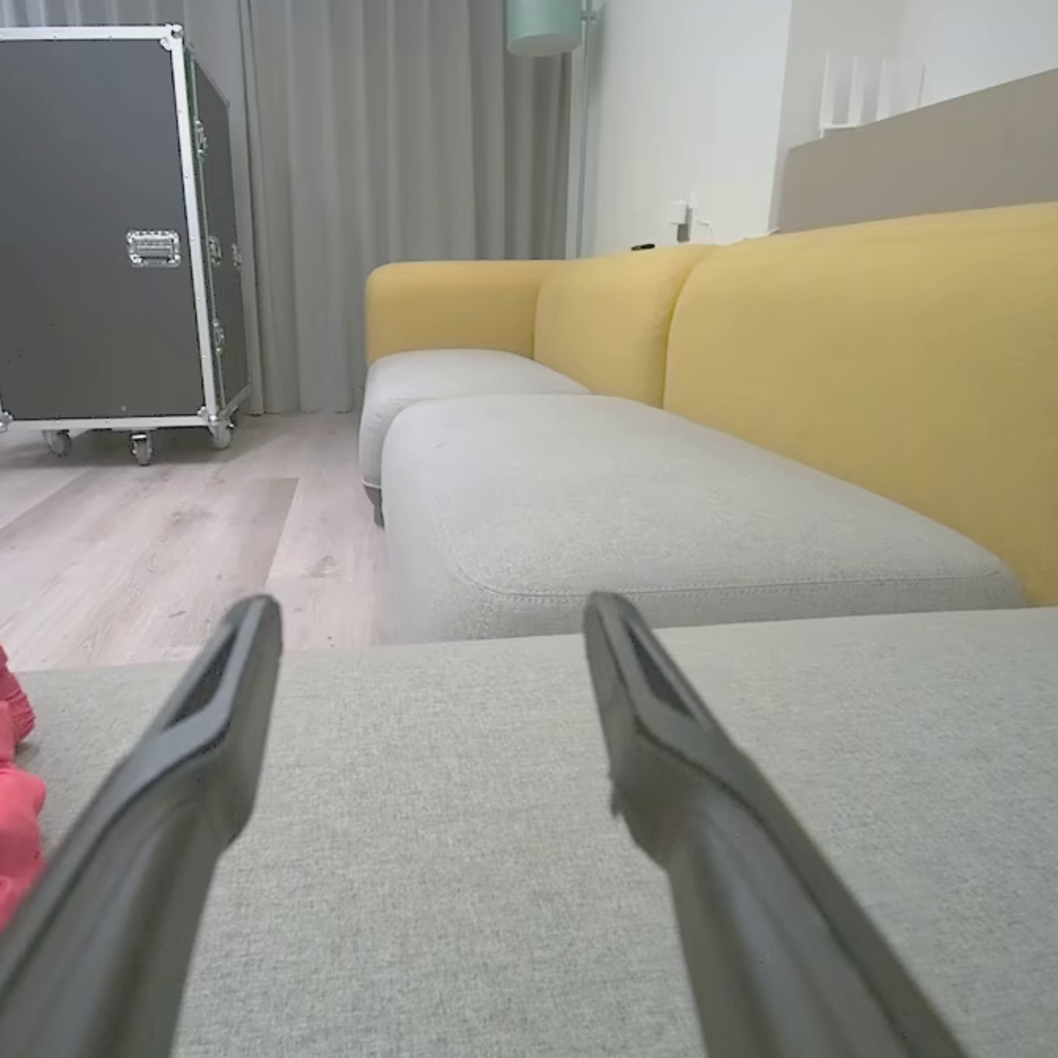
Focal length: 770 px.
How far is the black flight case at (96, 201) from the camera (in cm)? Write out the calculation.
Actual size ≈ 119.5 cm
Endpoints: (71, 26), (129, 433)
Apparent size = √((129 − 71)² + (433 − 26)²) = 411 px
Distance = focal length × actual size ÷ apparent size = 770 × 119.5 ÷ 411 = 223.9 cm
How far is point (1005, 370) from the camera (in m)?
0.789
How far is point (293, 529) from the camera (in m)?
1.940
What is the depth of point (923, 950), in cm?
23.9
